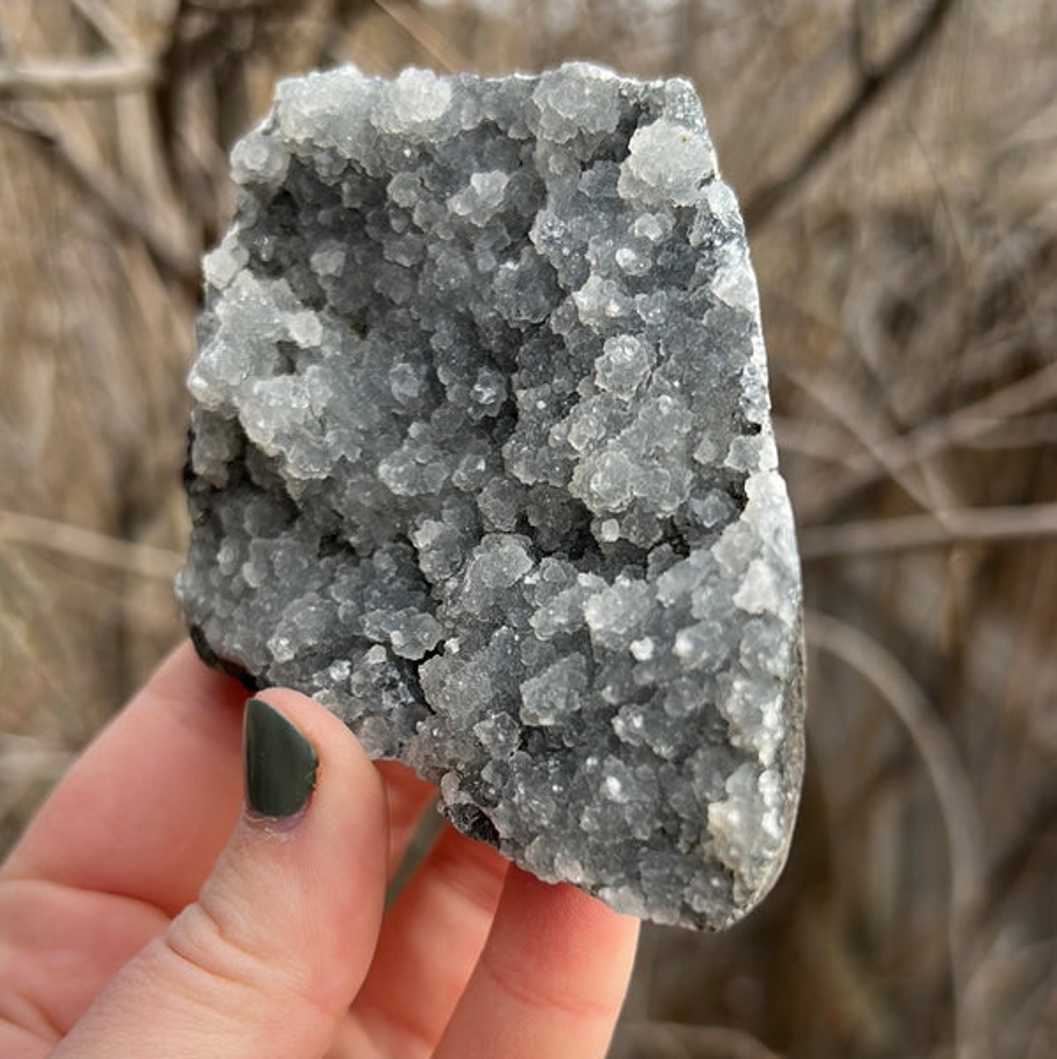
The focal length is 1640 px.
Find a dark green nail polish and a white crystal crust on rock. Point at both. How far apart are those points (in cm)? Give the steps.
Dark green nail polish: at (276, 763), depth ≈ 16.2 cm
White crystal crust on rock: at (510, 473), depth ≈ 17.0 cm
Gap across the image ≈ 3.7 cm
Depth gap = 17.0 − 16.2 = 0.8 cm
Straight-line distance = √(gap across the image² + depth gap²) = √(3.7² + 0.8²) = 3.8 cm
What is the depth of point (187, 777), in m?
0.216
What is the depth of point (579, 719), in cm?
16.2
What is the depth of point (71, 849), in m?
0.212
